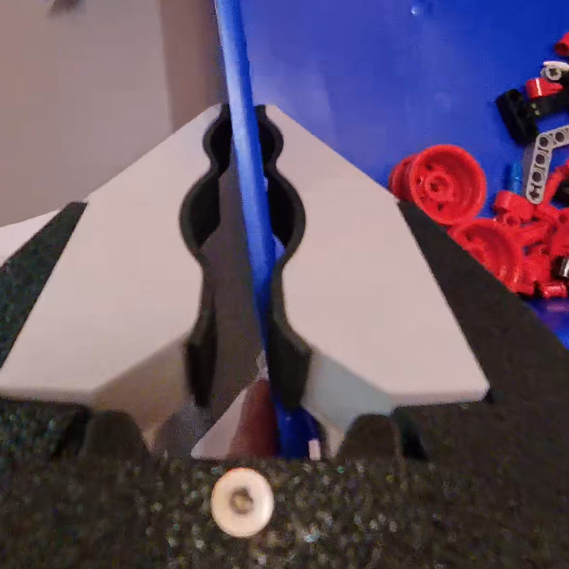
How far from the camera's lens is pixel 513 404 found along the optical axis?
2.81 inches

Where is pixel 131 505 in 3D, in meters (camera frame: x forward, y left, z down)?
(0.056, 0.016, 0.021)

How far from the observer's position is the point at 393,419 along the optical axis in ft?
0.227

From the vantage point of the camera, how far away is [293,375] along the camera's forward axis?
3.12 inches

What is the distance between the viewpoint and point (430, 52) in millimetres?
209

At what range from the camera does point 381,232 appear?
92 mm

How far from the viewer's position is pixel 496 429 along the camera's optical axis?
0.226 feet

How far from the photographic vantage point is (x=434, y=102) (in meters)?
0.211

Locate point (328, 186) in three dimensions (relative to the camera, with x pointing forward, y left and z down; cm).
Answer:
(10.0, -0.9, -2.1)

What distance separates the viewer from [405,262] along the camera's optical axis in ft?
0.285

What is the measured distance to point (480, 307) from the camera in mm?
82

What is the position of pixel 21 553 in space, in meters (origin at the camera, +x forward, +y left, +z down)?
(0.052, 0.025, 0.024)
